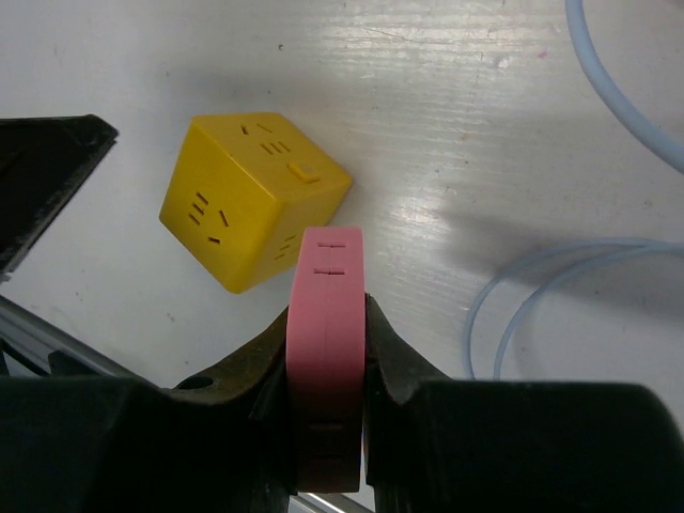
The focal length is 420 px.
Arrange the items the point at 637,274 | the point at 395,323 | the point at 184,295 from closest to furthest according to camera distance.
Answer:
the point at 637,274 < the point at 395,323 < the point at 184,295

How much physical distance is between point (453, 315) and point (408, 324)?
2.6 cm

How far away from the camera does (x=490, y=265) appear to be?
190mm

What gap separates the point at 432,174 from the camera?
0.627ft

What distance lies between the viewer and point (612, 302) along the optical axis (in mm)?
169

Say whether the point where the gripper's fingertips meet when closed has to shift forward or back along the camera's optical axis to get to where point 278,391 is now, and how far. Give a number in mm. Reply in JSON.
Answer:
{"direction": "back", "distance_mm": 80}

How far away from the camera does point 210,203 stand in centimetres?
18.4

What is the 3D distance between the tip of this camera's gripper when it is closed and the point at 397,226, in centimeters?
7.3

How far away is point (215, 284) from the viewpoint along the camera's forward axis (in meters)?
0.29

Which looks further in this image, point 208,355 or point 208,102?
point 208,355

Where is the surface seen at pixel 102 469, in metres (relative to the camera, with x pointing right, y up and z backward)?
(-0.018, -0.016, -0.030)

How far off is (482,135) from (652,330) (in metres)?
0.10

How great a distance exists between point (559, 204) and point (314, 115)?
0.400ft

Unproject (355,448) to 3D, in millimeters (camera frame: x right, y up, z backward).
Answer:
(0, -14, -31)

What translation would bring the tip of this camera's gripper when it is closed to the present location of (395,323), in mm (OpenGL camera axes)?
(30, -19, -76)

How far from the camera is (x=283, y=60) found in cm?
21.1

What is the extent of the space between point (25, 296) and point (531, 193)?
529 millimetres

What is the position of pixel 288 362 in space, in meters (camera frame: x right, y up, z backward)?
(-0.013, -0.023, -0.088)

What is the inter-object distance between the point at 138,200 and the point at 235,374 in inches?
10.64

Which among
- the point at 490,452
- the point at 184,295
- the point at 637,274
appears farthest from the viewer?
the point at 184,295

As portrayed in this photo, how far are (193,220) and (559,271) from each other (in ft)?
0.53

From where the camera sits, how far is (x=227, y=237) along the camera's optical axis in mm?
185

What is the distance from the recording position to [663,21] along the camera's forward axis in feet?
0.45

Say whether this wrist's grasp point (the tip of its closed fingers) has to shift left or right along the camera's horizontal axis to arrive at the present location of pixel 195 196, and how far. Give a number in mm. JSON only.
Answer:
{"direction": "left", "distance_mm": 64}

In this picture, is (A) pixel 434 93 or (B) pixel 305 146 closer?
(A) pixel 434 93

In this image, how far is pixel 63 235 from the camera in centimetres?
37.8

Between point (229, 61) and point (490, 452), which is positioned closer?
point (490, 452)
